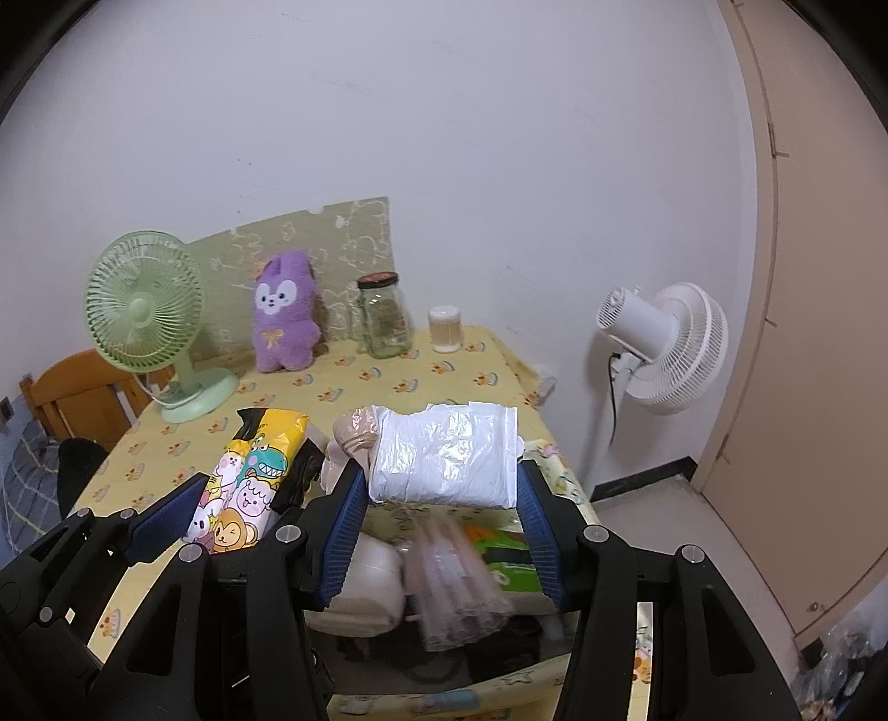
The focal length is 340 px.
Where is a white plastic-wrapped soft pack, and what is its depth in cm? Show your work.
Position in the image: (444, 455)
Edge pixels: (371, 450), (519, 457)
Size in the image = √((519 − 371)² + (457 − 450)²) = 148 px
Real size ≈ 5.1 cm
Depth = focal length × real size / size in the image = 340 × 5.1 / 148 = 11.7 cm
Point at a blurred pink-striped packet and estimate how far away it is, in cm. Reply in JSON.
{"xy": [461, 577], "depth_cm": 16.3}
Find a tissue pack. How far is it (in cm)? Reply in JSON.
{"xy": [250, 477], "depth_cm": 11.1}
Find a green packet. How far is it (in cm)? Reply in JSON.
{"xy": [505, 554], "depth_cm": 19.4}
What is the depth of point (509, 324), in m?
0.730
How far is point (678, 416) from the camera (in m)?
0.960
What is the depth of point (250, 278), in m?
0.606
